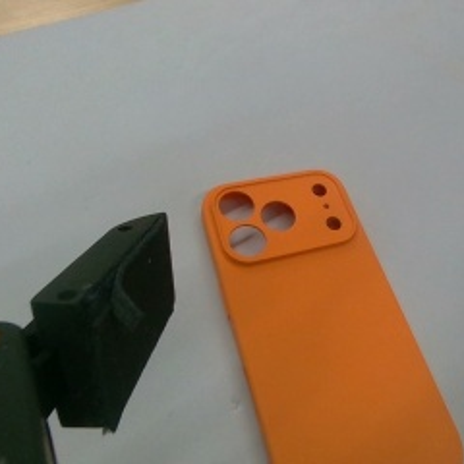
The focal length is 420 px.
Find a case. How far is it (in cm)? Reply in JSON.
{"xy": [329, 327], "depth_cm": 18.0}
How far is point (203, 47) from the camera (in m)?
0.273
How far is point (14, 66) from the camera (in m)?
0.238
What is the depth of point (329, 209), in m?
0.209
